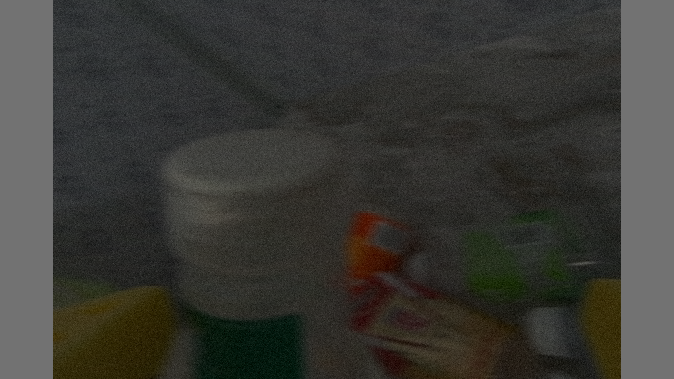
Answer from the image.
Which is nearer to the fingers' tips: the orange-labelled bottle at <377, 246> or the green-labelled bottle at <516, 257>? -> green-labelled bottle
